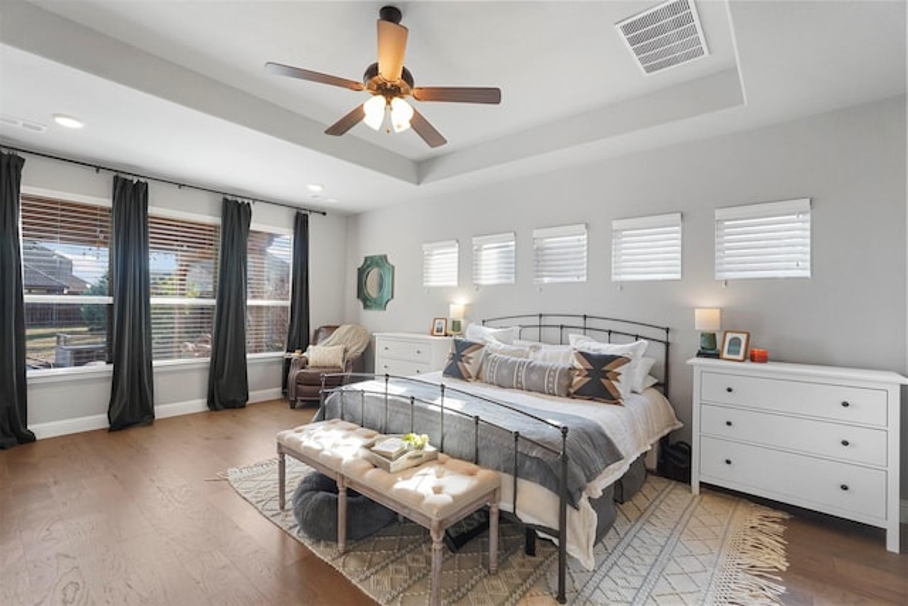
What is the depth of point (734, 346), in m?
2.979
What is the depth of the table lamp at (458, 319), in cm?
474.6
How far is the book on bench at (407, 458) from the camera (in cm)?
212.9
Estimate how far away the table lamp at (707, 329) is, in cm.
310.7
